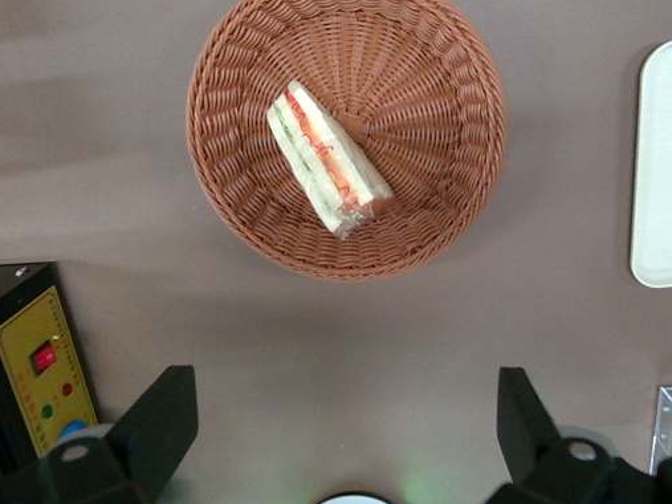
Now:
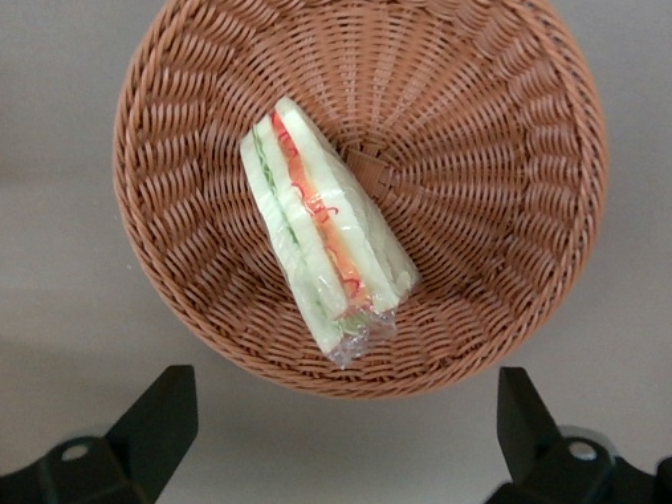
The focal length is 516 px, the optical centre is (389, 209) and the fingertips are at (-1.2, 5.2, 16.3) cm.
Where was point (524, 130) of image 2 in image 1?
[455, 89]
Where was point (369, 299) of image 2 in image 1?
[356, 196]
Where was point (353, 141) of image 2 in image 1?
[340, 105]
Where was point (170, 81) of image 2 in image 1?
[219, 76]
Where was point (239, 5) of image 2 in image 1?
[259, 23]
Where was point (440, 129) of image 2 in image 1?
[397, 93]
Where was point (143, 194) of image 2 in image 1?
[207, 151]
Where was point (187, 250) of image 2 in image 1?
[236, 188]
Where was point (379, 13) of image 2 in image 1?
[350, 19]
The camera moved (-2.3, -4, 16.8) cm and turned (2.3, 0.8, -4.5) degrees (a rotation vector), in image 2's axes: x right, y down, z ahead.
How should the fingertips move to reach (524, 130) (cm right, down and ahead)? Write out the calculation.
Match in image 1: (455, 89)
Lens distortion: small
Without the rotation = (455, 89) rotated by (-2.3, -0.8, 4.5) degrees = (455, 116)
Disparity in x = 455 - 524 = -69 px
Pixels from centre = 455 - 389 = 66 px
Depth = (focal length * move right - pixels from centre * move ahead) / disparity = (516 * (-2.3) - 66 * 16.8) / (-69) = (-1186.8 - 1108.8) / (-69) = -2295.6 / (-69) = 33.3 cm
Right of the camera = (x - centre x) * depth / focal length = (524 - 389) * 33.3 / 516 = 8.7 cm
Down from the camera = (y - centre y) * depth / focal length = (130 - 209) * 33.3 / 516 = -5.1 cm
From the fingertips = (right, down, depth) - fingertips = (8.7, -5.1, 33.3) - (-1.2, 5.2, 16.3) = (9.9, -10.3, 17.0) cm
Between the fingers? no
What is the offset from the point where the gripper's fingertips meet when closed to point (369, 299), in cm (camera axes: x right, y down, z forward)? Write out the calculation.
Match in image 1: (356, 196)
Lens distortion: small
Without the rotation = (356, 196) rotated by (-2.3, -0.8, 4.5) degrees = (349, 214)
Disparity in y = 214 - 299 = -85 px
Pixels from centre = 214 - 209 = 5 px
Depth = (focal length * move down - pixels from centre * move ahead) / disparity = (516 * (-4) - 5 * 16.8) / (-85) = (-2064 - 84) / (-85) = -2148 / (-85) = 25.3 cm
Right of the camera = (x - centre x) * depth / focal length = (369 - 389) * 25.3 / 516 = -1.0 cm
Down from the camera = (y - centre y) * depth / focal length = (299 - 209) * 25.3 / 516 = 4.4 cm
From the fingertips = (right, down, depth) - fingertips = (-1.0, 4.4, 25.3) - (-1.2, 5.2, 16.3) = (0.2, -0.8, 9.0) cm
Between the fingers? no
